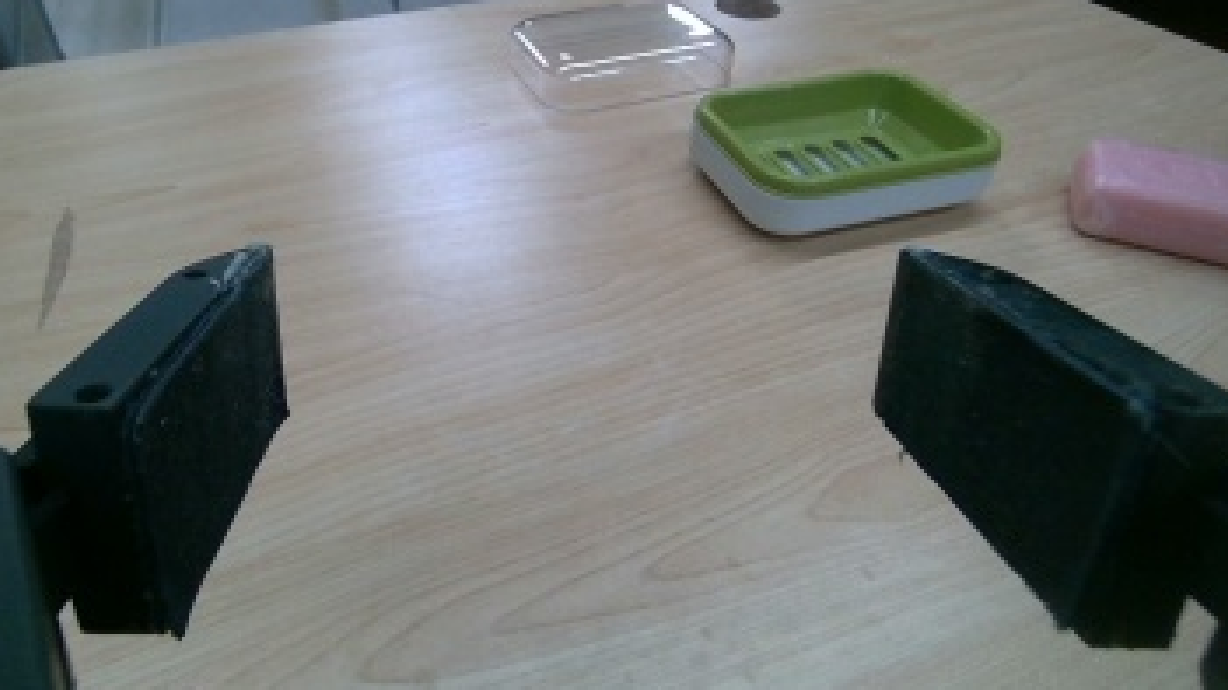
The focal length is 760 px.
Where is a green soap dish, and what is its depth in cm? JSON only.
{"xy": [844, 148], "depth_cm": 39.9}
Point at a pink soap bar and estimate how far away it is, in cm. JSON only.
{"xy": [1156, 197], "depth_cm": 33.6}
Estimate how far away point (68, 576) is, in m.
0.067
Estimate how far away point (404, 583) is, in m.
0.233
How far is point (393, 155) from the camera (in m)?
0.423
